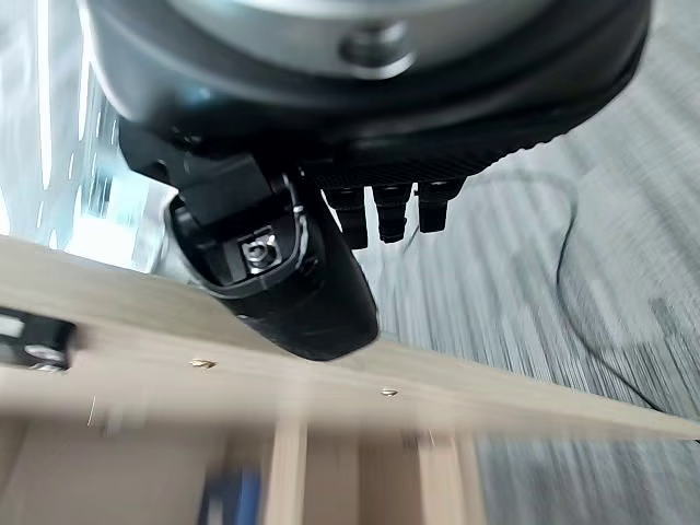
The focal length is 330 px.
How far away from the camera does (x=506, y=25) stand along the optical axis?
0.156ft

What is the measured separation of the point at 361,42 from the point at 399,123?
0.045 feet

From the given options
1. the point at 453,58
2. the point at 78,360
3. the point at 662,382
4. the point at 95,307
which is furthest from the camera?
the point at 662,382

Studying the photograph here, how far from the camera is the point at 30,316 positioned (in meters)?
0.073

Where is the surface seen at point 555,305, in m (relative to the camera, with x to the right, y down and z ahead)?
(0.499, 0.076, 0.798)

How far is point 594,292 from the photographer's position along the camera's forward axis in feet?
2.388

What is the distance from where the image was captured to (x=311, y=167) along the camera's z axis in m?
0.066

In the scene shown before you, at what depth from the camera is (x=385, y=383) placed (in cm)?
12.1

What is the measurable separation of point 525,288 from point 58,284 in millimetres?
960

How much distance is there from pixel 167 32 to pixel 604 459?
844mm

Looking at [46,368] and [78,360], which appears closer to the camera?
[46,368]

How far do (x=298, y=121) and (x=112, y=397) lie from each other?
0.189m

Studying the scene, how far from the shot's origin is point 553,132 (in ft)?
0.212

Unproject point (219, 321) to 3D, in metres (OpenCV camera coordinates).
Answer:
(-0.035, 0.013, 0.090)

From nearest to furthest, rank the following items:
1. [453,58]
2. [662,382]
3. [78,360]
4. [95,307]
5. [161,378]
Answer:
[453,58], [95,307], [78,360], [161,378], [662,382]

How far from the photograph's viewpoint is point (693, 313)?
562 millimetres

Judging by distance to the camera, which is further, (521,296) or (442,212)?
(521,296)

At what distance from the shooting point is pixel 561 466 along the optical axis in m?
0.670

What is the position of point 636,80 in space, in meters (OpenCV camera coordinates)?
(0.678, -0.456, 0.770)

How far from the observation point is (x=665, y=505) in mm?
518

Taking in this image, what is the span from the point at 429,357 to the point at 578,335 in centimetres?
76.9

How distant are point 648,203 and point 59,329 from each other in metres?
0.928
